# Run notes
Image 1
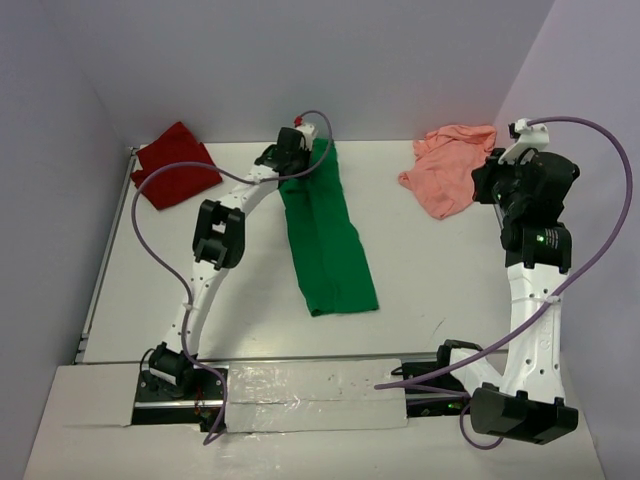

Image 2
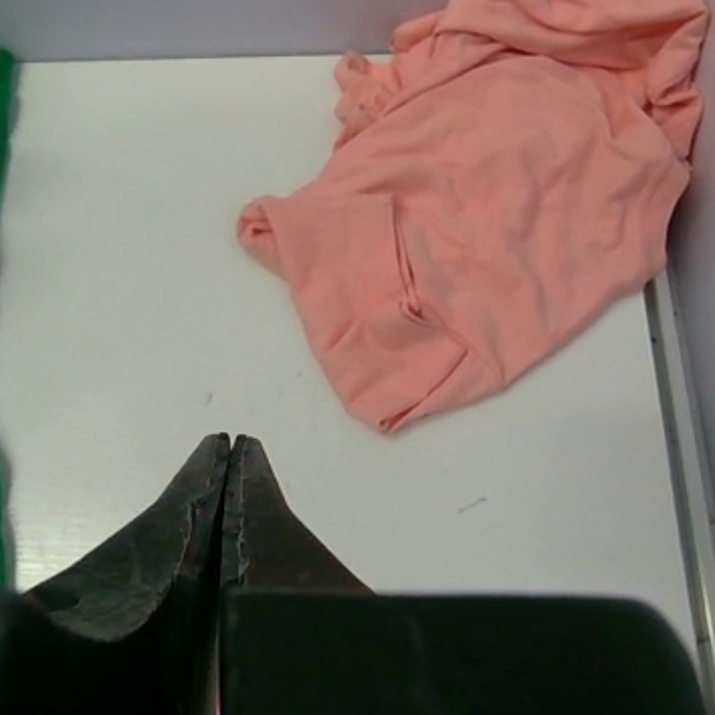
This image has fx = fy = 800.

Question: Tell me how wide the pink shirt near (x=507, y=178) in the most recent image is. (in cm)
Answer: About 33.2 cm.

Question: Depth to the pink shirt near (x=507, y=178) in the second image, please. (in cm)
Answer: About 54.4 cm.

